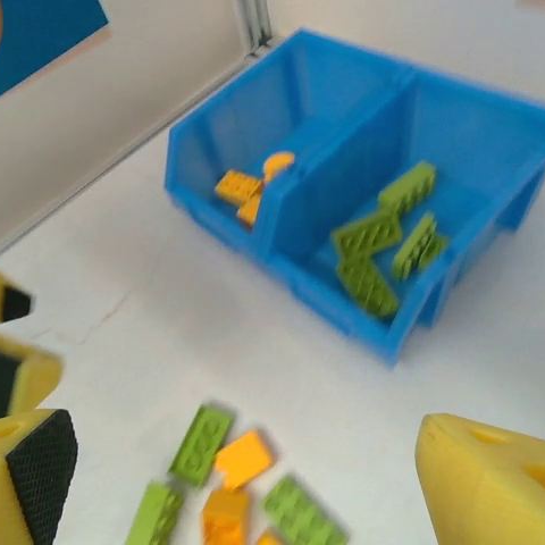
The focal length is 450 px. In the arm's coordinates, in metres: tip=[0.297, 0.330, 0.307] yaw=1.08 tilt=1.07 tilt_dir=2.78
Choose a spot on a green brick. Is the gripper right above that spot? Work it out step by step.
Green brick: pixel (154, 521)
Spot straight below the gripper: (329, 529)
Gap right in the image ~ -0.129 m
Gap up in the image ~ 0.005 m
Image right, in the arm's axes = (cos(yaw), sin(yaw)) = (cos(1.08), sin(1.08)) = (0.471, 0.882)
Image up, in the arm's axes = (-sin(yaw), cos(yaw)) = (-0.882, 0.471)
Move = gap right * image right + gap up * image up = -0.129 * (0.471, 0.882) + 0.005 * (-0.882, 0.471) = (-0.065, -0.111) m
Goal = tip + move = (0.297, 0.330) + (-0.065, -0.111) = (0.232, 0.219) m
Distance to move = sqrt((-0.065)**2 + (-0.111)**2) = 0.129 m
Lined up (within 0.02 m)? 0.129 >= 0.02, so no
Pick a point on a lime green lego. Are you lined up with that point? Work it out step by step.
Lime green lego: pixel (210, 426)
Spot straight below the gripper: (329, 529)
Gap right in the image ~ -0.095 m
Gap up in the image ~ 0.081 m
Image right, in the arm's axes = (cos(yaw), sin(yaw)) = (cos(1.08), sin(1.08)) = (0.471, 0.882)
Image up, in the arm's axes = (-sin(yaw), cos(yaw)) = (-0.882, 0.471)
Move = gap right * image right + gap up * image up = -0.095 * (0.471, 0.882) + 0.081 * (-0.882, 0.471) = (-0.116, -0.046) m
Goal = tip + move = (0.297, 0.330) + (-0.116, -0.046) = (0.181, 0.284) m
Distance to move = sqrt((-0.116)**2 + (-0.046)**2) = 0.125 m
Lined up (within 0.02 m)? 0.125 >= 0.02, so no
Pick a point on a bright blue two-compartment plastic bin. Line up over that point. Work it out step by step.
Bright blue two-compartment plastic bin: pixel (359, 114)
Spot straight below the gripper: (329, 529)
Gap right in the image ~ 0.068 m
Gap up in the image ~ 0.327 m
Image right, in the arm's axes = (cos(yaw), sin(yaw)) = (cos(1.08), sin(1.08)) = (0.471, 0.882)
Image up, in the arm's axes = (-sin(yaw), cos(yaw)) = (-0.882, 0.471)
Move = gap right * image right + gap up * image up = 0.068 * (0.471, 0.882) + 0.327 * (-0.882, 0.471) = (-0.256, 0.214) m
Goal = tip + move = (0.297, 0.330) + (-0.256, 0.214) = (0.041, 0.544) m
Distance to move = sqrt((-0.256)**2 + 0.214**2) = 0.334 m
Lined up before moving (within 0.02 m)? 0.334 >= 0.02, so no
